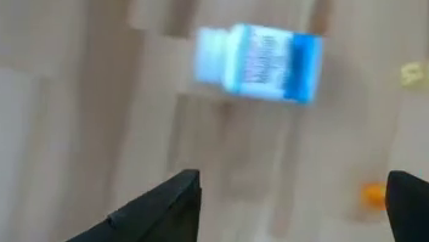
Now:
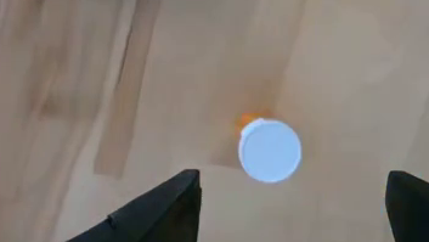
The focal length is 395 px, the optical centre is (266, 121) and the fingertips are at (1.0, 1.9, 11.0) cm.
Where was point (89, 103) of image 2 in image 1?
[261, 188]
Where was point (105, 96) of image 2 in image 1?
[271, 182]
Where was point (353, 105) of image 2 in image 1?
out of view
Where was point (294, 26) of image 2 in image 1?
[394, 122]
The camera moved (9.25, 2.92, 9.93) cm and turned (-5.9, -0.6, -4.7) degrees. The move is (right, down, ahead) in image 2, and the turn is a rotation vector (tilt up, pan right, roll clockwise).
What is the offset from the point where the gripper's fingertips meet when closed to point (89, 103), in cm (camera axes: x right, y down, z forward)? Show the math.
Match in image 1: (261, 188)
Lens distortion: small
Without the rotation = (261, 188) rotated by (5.9, 0.6, 4.7) degrees = (261, 146)
Shift in x = 261 − 89 = 172 px
Pixels from centre = 261 − 266 = -5 px
Depth = (focal length × move right − pixels from centre × move ahead) / shift = (395 × 9.25 − (-5) × 9.93) / 172 = (3653.75 − (-49.65)) / 172 = 3703.4 / 172 = 21.5 cm
Right of the camera = (x − centre x) × depth / focal length = (89 − 266) × 21.5 / 395 = -9.6 cm
Down from the camera = (y − centre y) × depth / focal length = (103 − 121) × 21.5 / 395 = -1.0 cm
From the fingertips = (right, down, depth) − fingertips = (-9.6, -1.0, 21.5) − (1.0, 1.9, 11.0) = (-10.6, -2.9, 10.5) cm
If I closed now, would that point be between the fingertips? no
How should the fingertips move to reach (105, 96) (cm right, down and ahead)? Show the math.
Match in image 1: (271, 182)
Lens distortion: small
Without the rotation = (271, 182) rotated by (5.9, 0.6, 4.7) degrees = (272, 141)
Shift in x = 272 − 105 = 167 px
Pixels from centre = 272 − 266 = 6 px
Depth = (focal length × move right − pixels from centre × move ahead) / shift = (395 × 9.25 − 6 × 9.93) / 167 = (3653.75 − 59.58) / 167 = 3594.17 / 167 = 21.5 cm
Right of the camera = (x − centre x) × depth / focal length = (105 − 266) × 21.5 / 395 = -8.8 cm
Down from the camera = (y − centre y) × depth / focal length = (96 − 121) × 21.5 / 395 = -1.4 cm
From the fingertips = (right, down, depth) − fingertips = (-8.8, -1.4, 21.5) − (1.0, 1.9, 11.0) = (-9.8, -3.3, 10.5) cm
If I closed now, would that point be between the fingertips? no
